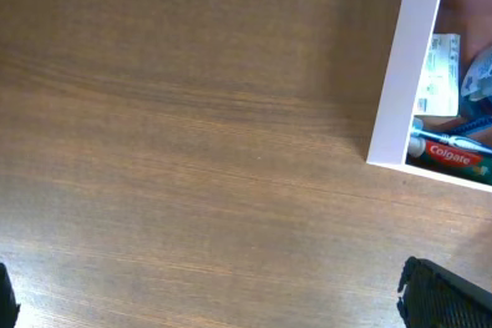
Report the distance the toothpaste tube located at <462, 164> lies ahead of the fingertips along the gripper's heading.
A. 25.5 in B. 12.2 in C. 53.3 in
B
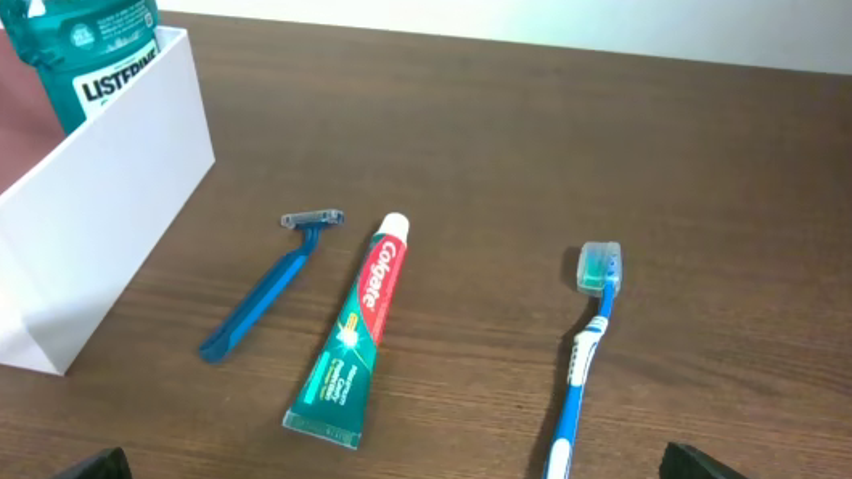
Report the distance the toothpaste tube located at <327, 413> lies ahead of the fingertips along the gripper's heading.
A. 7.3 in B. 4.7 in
B
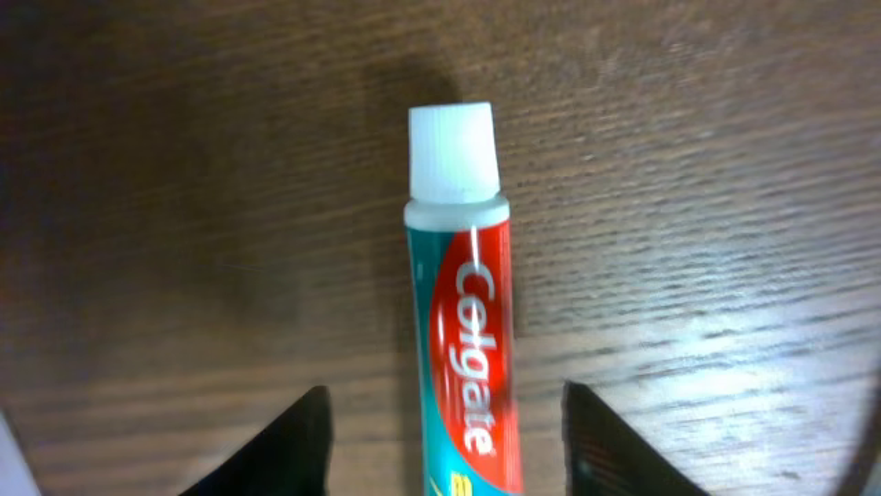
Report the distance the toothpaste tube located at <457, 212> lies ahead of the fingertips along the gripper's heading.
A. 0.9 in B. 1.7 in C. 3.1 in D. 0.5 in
D
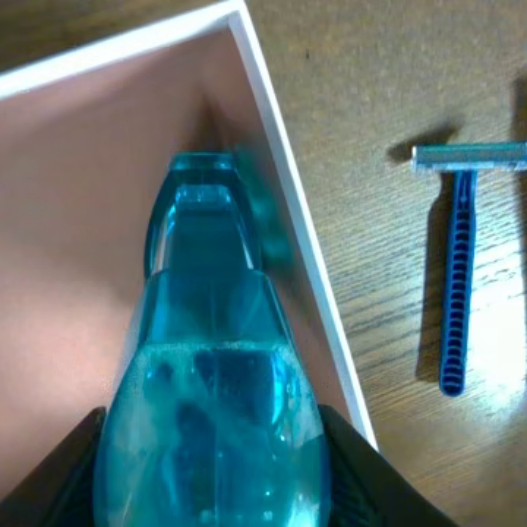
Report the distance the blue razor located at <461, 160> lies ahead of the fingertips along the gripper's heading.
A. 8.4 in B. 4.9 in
B
